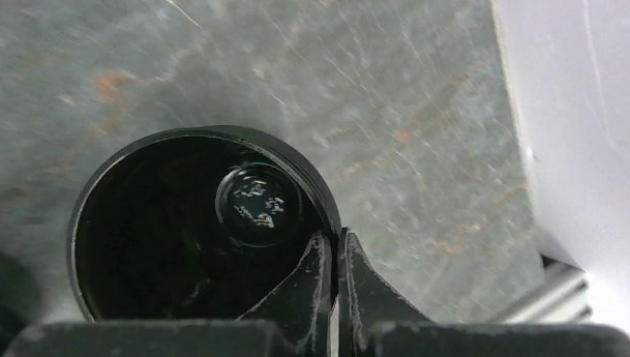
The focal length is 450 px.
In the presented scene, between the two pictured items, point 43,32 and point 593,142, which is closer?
point 43,32

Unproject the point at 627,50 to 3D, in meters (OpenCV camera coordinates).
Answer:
(0.208, -0.085, 0.286)

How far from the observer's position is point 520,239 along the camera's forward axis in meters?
0.364

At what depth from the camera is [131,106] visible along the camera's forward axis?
245mm

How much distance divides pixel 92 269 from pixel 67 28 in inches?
5.44

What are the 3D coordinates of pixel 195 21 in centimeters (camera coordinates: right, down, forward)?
(-6.5, -8.6, 25.0)

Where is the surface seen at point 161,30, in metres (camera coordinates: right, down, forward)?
(-0.081, -0.079, 0.245)

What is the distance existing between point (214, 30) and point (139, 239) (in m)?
0.135

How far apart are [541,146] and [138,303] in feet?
1.175

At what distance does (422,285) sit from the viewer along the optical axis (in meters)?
0.333

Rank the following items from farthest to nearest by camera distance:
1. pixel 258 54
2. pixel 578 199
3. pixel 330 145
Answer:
pixel 578 199
pixel 330 145
pixel 258 54

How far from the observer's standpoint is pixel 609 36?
11.55 inches

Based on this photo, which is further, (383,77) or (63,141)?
(383,77)

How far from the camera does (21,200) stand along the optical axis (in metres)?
0.233

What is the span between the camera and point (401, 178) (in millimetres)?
313

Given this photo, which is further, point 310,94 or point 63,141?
point 310,94

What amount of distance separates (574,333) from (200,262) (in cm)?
16.7

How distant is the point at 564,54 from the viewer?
33.2 cm

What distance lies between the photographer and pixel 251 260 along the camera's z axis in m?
0.191

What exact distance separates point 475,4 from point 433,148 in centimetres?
10.6

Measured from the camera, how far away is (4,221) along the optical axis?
0.759ft

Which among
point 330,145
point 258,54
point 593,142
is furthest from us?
point 593,142

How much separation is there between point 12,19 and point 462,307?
343 mm
